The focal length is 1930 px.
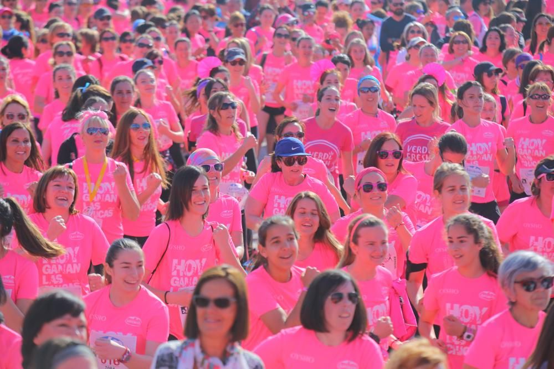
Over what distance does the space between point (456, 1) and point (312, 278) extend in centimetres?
3446

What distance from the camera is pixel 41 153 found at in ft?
63.6

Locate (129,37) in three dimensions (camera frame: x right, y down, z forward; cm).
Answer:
(-232, -231, 3033)

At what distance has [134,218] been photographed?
1556 cm

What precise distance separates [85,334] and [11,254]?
2.96 meters

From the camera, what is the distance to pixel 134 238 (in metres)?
16.5

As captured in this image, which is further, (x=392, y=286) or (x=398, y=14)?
(x=398, y=14)

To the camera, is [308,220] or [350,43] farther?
[350,43]

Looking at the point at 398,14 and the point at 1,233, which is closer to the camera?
the point at 1,233

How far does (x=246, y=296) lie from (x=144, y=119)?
829 centimetres

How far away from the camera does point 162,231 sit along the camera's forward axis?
1269 cm

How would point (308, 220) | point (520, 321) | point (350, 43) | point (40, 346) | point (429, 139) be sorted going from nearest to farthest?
point (40, 346) < point (520, 321) < point (308, 220) < point (429, 139) < point (350, 43)

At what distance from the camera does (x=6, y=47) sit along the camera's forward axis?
88.2 feet

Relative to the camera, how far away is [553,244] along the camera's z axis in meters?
13.7

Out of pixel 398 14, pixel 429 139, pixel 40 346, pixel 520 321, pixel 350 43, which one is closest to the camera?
pixel 40 346

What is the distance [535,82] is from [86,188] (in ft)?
20.6

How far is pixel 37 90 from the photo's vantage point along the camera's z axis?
24.7m

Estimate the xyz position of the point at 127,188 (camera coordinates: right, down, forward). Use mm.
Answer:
(-1181, 35, 15281)

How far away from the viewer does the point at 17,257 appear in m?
11.7

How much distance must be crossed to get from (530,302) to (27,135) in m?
6.59

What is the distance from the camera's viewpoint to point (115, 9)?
133ft

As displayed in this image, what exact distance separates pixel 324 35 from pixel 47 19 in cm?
795

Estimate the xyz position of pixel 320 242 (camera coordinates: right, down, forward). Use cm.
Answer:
(29, 39, 1300)
